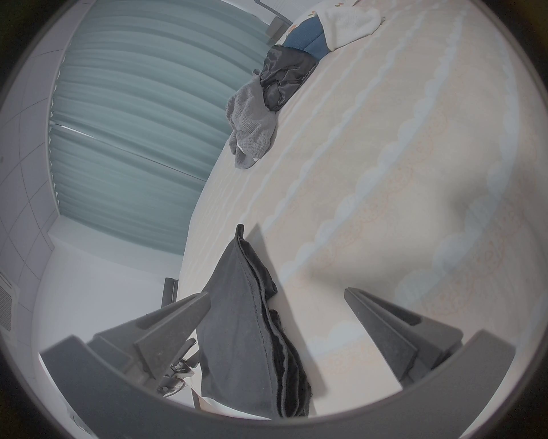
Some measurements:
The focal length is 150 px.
Q1. distance from camera to pixel (320, 326)? (in mm)
A1. 100 millimeters

Q2. I'm checking: pixel (153, 127) further than 640 millimeters from the camera? Return a boolean.
A2. True

Q3. Estimate the camera's range to pixel (170, 287). (in mm)
A3. 1964 millimeters

Q4. How long would a straight line from pixel (153, 127) to pixel (256, 307) be? (in mm)
A4. 1778 millimeters

Q5. Pixel (175, 277) nearer to the lens than pixel (256, 307)? Return a boolean.
A5. False

Q6. Need depth of pixel (271, 217) from the camera. (in mm)
A6. 204 millimeters

Q7. In three-dimensional space, how far apart are pixel (310, 261) and pixel (175, 277)? (in mm)
A7. 2723 millimeters

Q8. quick q: pixel (310, 261) under 60 millimeters from the cam? Return a boolean.
A8. False

